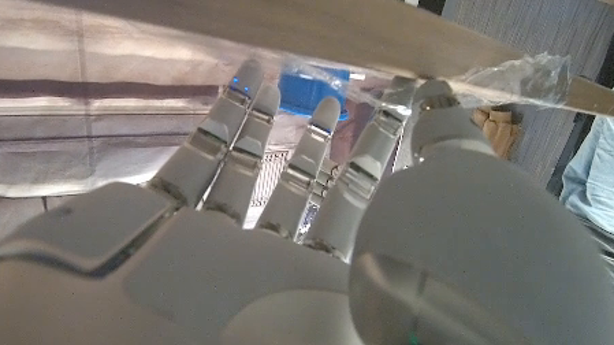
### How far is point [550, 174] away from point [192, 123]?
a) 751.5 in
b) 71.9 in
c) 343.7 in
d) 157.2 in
b

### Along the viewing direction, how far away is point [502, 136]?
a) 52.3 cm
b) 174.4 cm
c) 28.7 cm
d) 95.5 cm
b

